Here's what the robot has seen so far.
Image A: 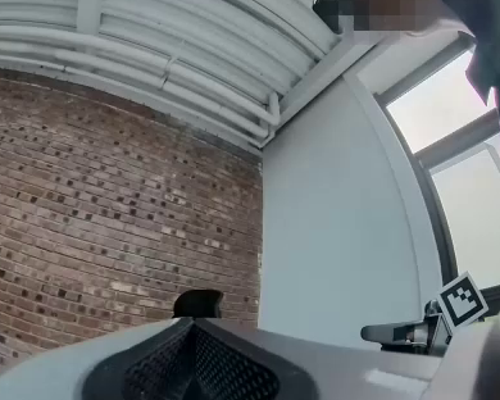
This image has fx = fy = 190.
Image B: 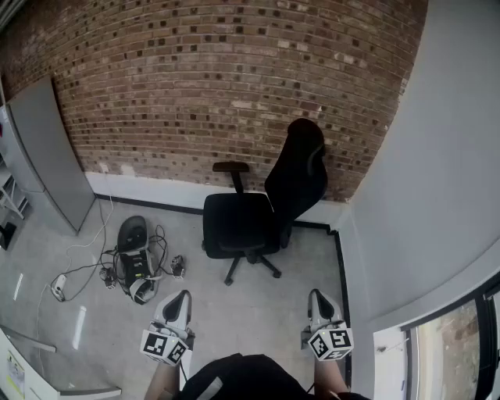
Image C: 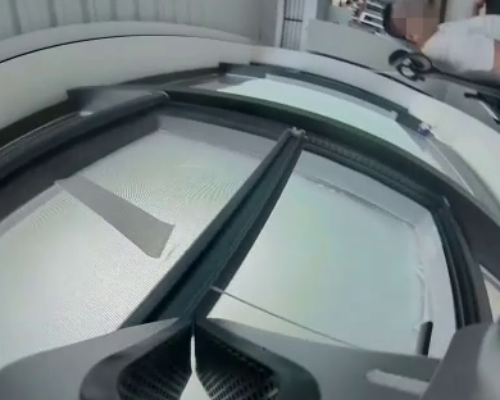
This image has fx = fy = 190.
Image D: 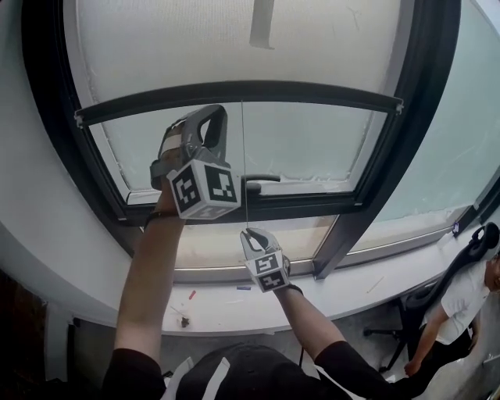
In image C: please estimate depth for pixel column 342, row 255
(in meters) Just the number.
0.30

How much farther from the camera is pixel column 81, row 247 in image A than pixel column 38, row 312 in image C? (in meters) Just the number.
0.63

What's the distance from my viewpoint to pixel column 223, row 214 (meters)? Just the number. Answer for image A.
1.45

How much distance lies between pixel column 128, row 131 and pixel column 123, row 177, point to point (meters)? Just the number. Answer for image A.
0.41

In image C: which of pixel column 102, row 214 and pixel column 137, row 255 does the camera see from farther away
pixel column 102, row 214

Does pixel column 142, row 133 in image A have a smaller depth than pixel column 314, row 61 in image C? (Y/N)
Y

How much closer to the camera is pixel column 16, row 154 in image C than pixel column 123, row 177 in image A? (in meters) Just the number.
0.88

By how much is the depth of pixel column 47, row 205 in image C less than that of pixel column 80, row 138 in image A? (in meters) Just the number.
0.72

